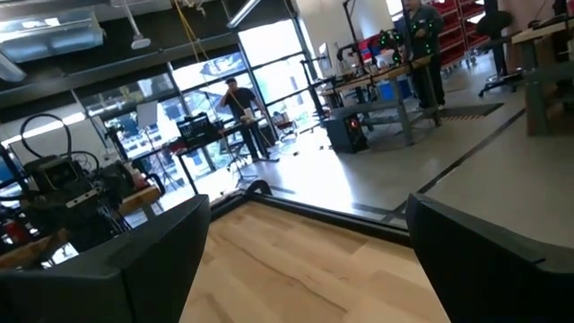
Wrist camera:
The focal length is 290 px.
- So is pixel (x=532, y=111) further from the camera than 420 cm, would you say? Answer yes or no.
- no
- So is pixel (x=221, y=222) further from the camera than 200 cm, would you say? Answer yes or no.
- no
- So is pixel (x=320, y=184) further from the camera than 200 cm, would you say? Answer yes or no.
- yes
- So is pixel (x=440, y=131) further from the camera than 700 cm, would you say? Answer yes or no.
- no
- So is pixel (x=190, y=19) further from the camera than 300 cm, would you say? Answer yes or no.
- yes
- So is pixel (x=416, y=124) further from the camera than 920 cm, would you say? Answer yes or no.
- no
